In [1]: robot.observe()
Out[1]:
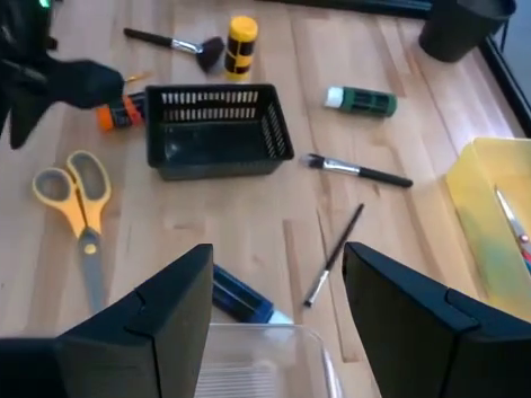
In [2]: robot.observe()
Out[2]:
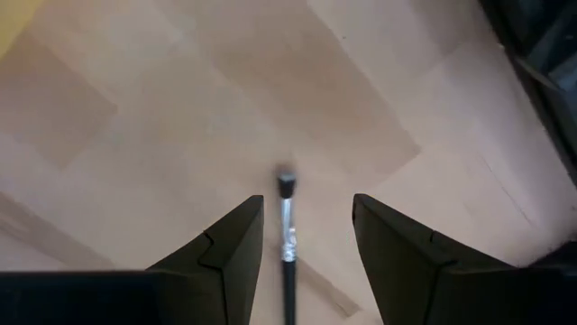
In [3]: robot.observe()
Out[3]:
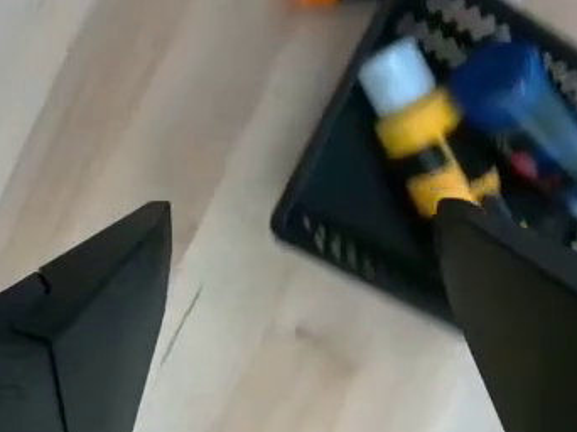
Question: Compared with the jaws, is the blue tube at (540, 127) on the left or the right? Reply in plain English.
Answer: For the blue tube at (540, 127), it's right.

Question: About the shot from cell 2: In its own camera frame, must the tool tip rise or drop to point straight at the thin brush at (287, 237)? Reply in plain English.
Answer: Should be down.

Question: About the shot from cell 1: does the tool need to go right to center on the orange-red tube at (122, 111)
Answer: Nope.

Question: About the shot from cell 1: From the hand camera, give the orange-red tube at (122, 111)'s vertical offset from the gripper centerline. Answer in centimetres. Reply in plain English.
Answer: A correction of 0.5 centimetres up.

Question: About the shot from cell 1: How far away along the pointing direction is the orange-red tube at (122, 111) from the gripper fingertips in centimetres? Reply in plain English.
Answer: 33.5 centimetres in the pointing direction.

